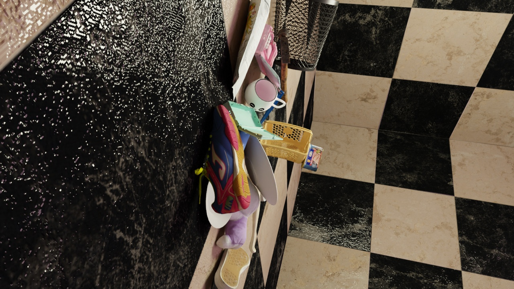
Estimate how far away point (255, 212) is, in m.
1.177
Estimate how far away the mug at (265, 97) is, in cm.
107.2
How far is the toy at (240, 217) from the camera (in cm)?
105.8
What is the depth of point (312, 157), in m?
1.384
